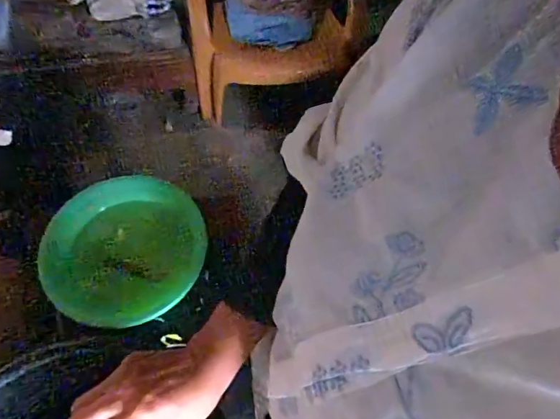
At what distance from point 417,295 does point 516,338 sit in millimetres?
53

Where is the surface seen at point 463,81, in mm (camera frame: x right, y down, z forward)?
(96, -67, 224)

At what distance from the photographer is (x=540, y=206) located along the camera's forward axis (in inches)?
7.40

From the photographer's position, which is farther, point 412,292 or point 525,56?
point 412,292

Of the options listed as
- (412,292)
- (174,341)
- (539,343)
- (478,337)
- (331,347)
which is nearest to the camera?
(539,343)

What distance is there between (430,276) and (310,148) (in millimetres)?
222

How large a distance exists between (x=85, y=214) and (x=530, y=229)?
657 mm

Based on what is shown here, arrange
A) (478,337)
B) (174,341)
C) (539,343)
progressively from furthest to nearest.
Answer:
(174,341)
(478,337)
(539,343)

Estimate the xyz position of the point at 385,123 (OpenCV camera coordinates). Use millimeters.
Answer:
(65, -53, 268)

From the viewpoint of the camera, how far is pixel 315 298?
0.279 m

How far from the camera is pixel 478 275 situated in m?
0.204

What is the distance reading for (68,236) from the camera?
68.2 cm

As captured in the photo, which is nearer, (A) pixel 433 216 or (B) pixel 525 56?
(B) pixel 525 56

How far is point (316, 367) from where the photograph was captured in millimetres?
263

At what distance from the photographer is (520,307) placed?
7.23 inches

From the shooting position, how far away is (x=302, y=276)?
29.5 cm

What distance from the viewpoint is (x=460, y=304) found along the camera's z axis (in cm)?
20.6

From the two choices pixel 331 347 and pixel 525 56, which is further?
pixel 331 347

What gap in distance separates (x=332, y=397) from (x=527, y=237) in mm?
136

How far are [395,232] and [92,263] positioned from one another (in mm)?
564

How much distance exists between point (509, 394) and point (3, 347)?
618 millimetres

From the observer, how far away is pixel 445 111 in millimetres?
233

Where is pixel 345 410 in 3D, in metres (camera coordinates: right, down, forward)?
(0.036, 0.108, 0.242)
